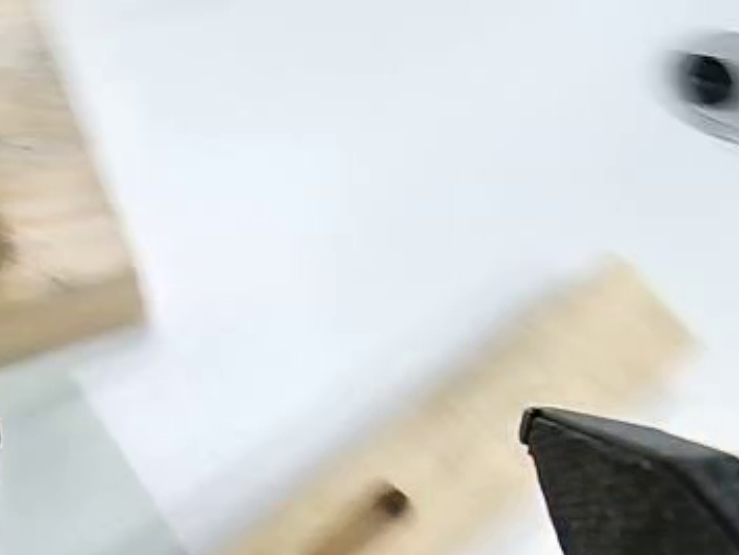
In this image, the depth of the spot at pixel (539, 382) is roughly 16.3 cm.
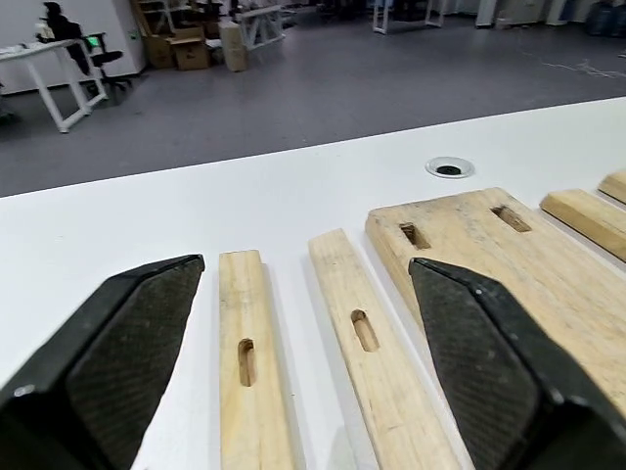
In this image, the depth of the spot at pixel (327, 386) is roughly 19.1 cm.
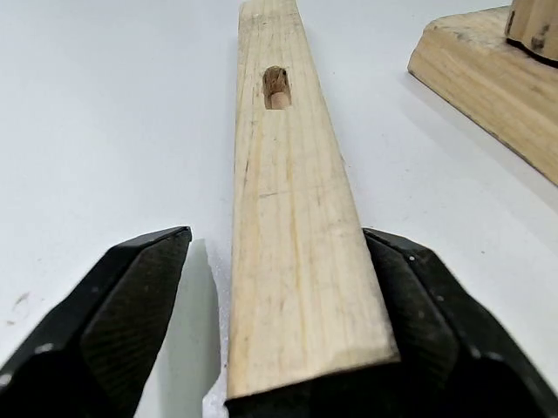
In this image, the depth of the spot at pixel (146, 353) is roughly 6.8 cm.
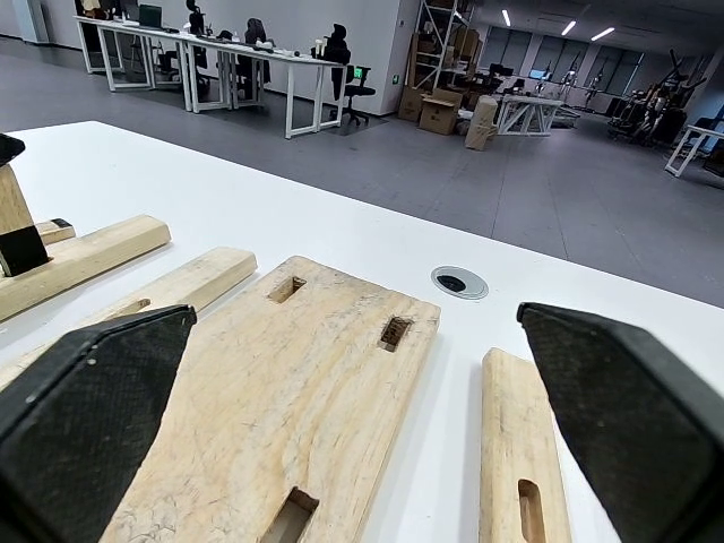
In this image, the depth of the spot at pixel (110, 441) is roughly 6.2 cm.
